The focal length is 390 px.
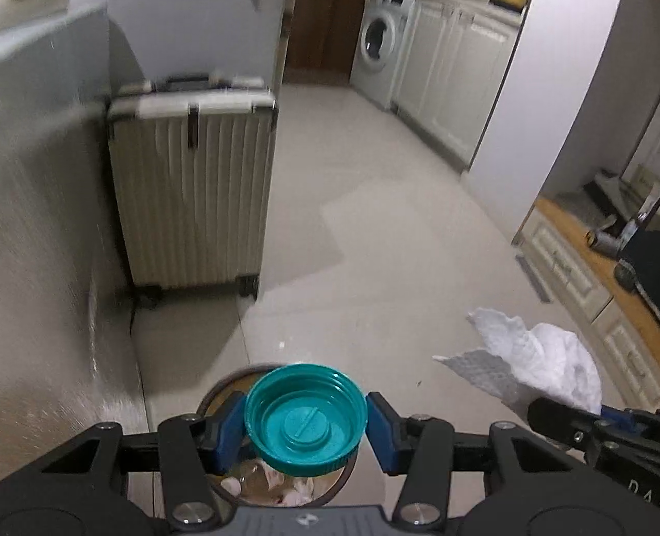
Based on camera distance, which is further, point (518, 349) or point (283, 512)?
point (518, 349)

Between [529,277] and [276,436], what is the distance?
150.3 centimetres

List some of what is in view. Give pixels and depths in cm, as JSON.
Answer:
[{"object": "teal bottle cap", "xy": [306, 422], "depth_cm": 13.6}, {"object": "washing machine", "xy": [377, 52], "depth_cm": 235.2}, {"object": "ribbed beige suitcase", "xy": [191, 183], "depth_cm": 75.8}, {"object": "round trash bin", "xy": [266, 484], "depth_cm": 57.8}]

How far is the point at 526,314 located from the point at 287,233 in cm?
87.9

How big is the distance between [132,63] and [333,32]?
7.838 feet

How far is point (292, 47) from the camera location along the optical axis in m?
2.643

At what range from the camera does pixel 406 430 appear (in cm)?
10.5

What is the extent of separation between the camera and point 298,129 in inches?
76.83

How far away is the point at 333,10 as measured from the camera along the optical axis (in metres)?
2.482

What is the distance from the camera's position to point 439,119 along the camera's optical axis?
1.948 meters

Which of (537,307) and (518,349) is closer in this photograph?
(518,349)

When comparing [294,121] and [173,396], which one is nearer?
[173,396]

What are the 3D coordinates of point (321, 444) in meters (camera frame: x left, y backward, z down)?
(0.002, -0.130, 0.064)

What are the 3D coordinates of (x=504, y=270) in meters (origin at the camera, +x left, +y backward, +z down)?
(-0.675, -1.390, -0.004)

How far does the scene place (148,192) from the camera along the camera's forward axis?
732 millimetres

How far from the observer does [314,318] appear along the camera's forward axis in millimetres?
1041

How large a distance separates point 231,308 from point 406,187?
1035mm

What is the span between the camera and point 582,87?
42.36 inches
